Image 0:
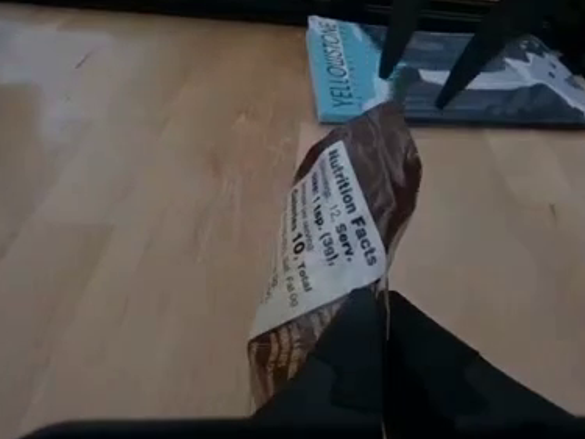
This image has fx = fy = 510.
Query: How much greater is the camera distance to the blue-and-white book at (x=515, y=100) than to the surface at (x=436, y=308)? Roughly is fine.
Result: 14 cm.
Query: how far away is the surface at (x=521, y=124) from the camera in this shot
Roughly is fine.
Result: 36 cm.
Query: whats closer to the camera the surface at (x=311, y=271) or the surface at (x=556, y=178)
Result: The surface at (x=311, y=271).
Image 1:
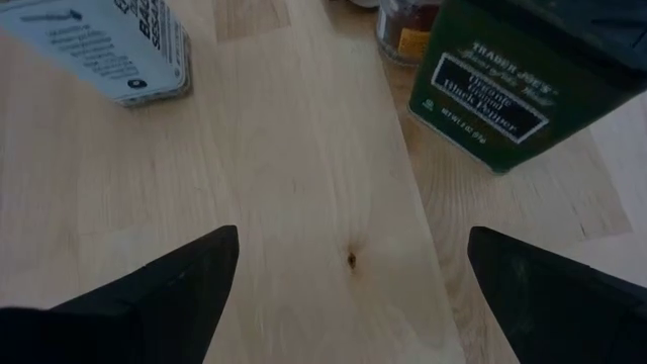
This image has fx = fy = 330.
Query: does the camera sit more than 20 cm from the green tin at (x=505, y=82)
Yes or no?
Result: No.
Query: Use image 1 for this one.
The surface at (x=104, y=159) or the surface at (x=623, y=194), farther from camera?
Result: The surface at (x=104, y=159).
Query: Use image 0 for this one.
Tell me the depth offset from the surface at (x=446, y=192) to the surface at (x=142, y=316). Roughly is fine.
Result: -7 cm.
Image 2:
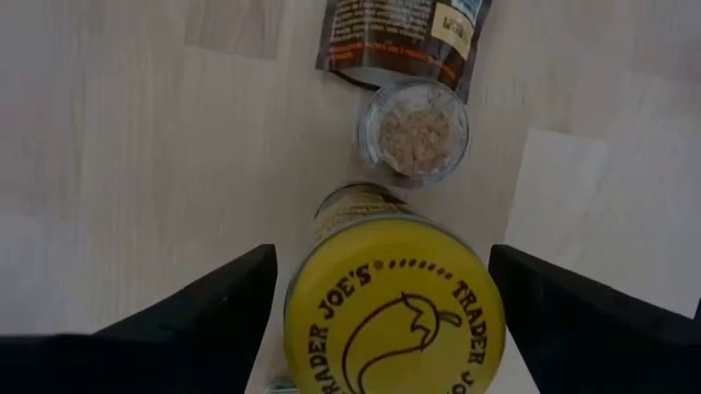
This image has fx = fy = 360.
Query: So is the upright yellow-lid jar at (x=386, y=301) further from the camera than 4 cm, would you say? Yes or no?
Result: Yes.
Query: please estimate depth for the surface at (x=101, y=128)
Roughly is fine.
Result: 17 cm.
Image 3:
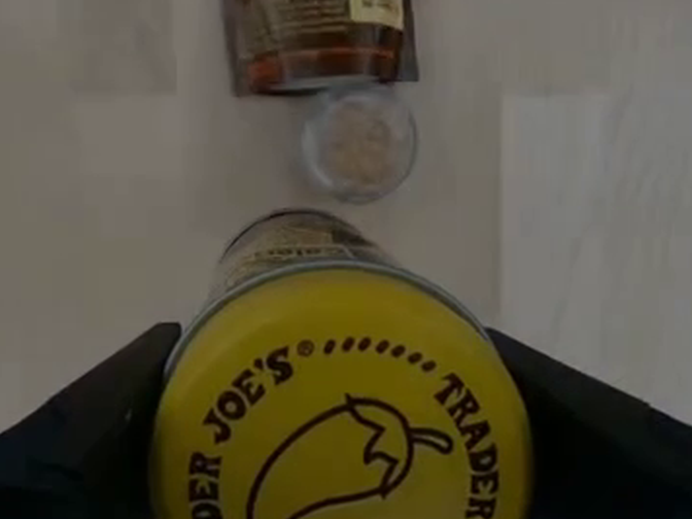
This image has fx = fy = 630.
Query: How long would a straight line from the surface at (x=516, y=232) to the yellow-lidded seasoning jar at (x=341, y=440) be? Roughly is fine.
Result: 20 cm.
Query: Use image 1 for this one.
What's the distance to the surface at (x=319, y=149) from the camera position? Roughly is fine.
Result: 17 cm.
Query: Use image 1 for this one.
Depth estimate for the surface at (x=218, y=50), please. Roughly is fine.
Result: 18 cm.
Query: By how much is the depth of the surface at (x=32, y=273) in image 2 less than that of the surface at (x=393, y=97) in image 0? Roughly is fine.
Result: 19 cm.
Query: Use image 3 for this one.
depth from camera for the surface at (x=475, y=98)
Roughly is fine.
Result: 25 cm.
